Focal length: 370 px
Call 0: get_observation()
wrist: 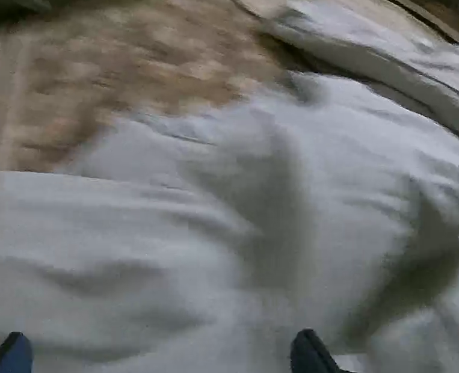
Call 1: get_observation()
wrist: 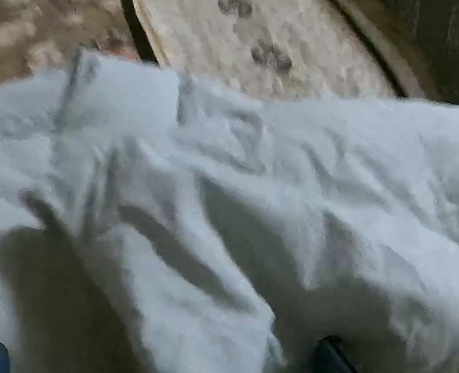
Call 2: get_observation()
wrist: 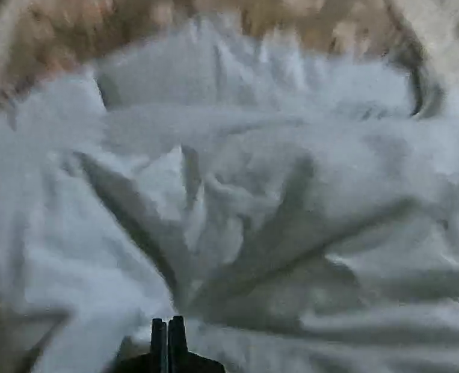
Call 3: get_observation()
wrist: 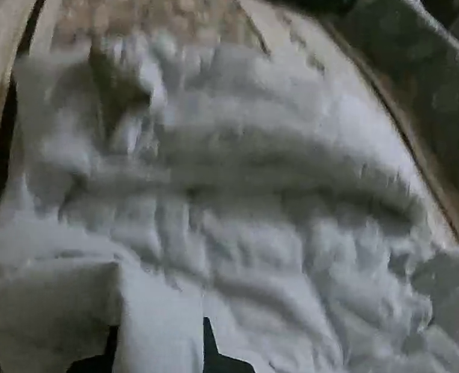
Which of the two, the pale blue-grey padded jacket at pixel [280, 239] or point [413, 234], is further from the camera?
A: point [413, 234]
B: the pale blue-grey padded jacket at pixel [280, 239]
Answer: A: point [413, 234]
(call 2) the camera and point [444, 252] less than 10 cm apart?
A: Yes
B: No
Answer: B: No
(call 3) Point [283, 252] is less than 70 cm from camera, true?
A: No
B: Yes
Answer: B: Yes
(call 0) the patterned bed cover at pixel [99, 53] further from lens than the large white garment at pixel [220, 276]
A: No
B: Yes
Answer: B: Yes
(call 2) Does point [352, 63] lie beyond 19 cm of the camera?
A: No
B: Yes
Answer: B: Yes
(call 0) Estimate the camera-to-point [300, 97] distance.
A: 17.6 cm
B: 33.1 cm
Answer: B: 33.1 cm
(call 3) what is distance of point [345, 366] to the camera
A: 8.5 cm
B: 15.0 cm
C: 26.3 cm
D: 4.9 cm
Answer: C: 26.3 cm
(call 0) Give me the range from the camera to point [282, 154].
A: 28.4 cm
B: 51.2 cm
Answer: A: 28.4 cm
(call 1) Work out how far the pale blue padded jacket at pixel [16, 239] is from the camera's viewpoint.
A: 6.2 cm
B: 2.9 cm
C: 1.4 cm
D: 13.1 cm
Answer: D: 13.1 cm
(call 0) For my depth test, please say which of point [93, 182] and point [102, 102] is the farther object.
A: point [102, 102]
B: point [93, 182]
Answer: A: point [102, 102]
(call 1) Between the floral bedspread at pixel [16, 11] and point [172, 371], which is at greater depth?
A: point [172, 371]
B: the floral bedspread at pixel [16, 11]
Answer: B: the floral bedspread at pixel [16, 11]
